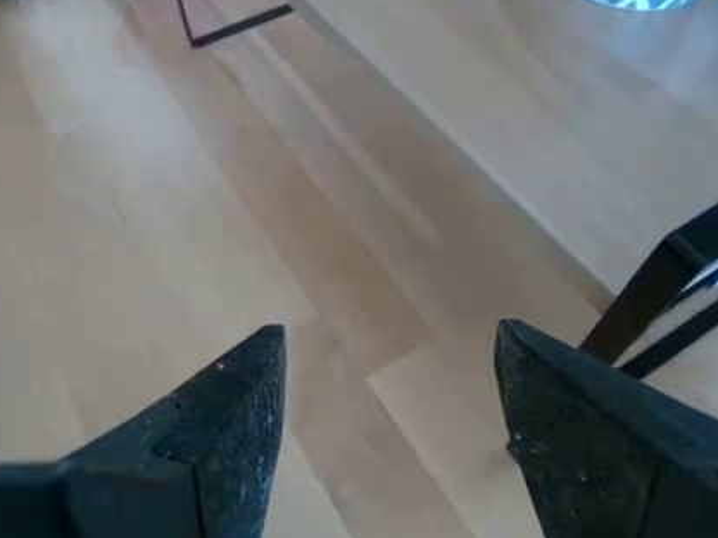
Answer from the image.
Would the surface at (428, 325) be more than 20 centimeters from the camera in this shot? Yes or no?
yes
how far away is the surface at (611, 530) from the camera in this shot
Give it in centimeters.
7.0
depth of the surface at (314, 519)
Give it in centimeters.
26.4
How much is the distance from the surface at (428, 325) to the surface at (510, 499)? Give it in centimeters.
9.8
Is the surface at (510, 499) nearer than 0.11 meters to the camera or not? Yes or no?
no
